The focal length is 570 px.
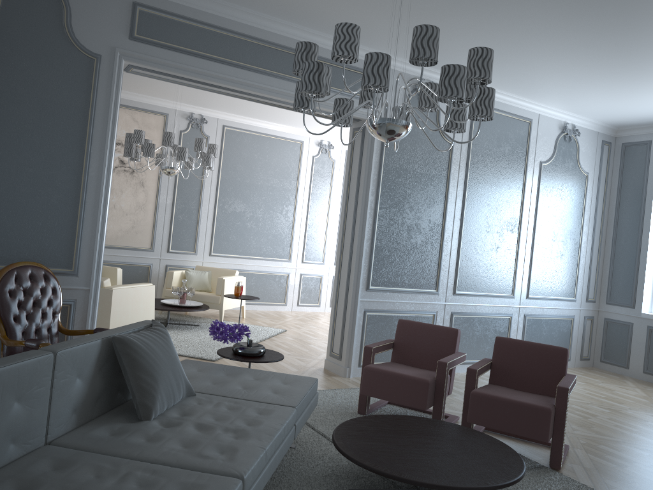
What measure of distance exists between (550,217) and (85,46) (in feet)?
15.5

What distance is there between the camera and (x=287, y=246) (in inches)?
335

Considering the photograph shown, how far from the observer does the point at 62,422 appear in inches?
78.1

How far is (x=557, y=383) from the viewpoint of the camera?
11.4ft

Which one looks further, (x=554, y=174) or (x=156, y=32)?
(x=554, y=174)

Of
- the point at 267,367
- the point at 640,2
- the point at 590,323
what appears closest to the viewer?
the point at 640,2

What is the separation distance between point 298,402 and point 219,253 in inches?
217

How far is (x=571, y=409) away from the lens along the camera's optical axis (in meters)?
4.49

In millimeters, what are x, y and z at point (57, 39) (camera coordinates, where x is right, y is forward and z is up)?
(-1684, 3543, 1223)

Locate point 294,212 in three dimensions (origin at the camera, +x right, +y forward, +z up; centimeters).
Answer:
(-49, 853, 35)

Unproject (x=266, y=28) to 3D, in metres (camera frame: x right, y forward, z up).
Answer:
(-0.45, 4.25, 1.55)

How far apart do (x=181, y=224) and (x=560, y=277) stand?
15.8 ft

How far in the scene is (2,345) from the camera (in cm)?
313

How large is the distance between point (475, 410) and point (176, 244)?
5.34m

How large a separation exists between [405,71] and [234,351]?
9.50 ft

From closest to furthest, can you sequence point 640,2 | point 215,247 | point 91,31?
point 640,2 → point 91,31 → point 215,247

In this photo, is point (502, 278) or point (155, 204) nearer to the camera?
point (502, 278)

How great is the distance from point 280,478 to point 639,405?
3.68 metres

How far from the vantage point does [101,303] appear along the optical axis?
4751 mm

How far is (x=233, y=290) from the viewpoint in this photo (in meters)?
7.05

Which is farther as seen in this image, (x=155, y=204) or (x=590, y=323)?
(x=155, y=204)

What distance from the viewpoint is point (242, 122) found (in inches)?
317

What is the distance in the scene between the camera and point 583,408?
15.0ft
